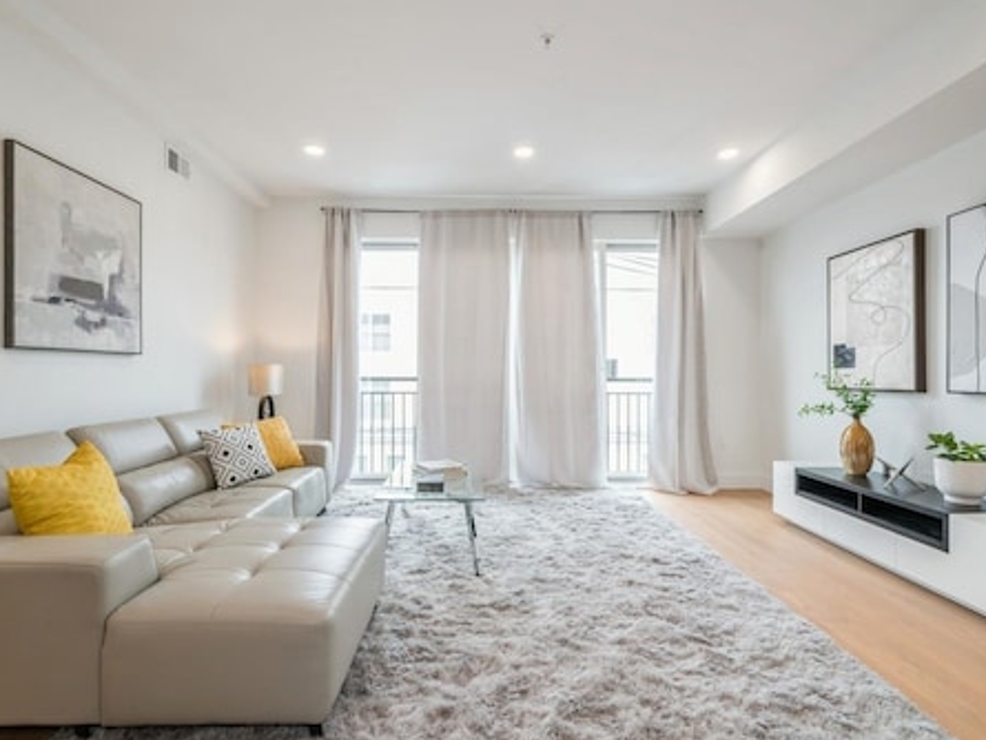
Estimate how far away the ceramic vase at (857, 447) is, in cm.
343.2
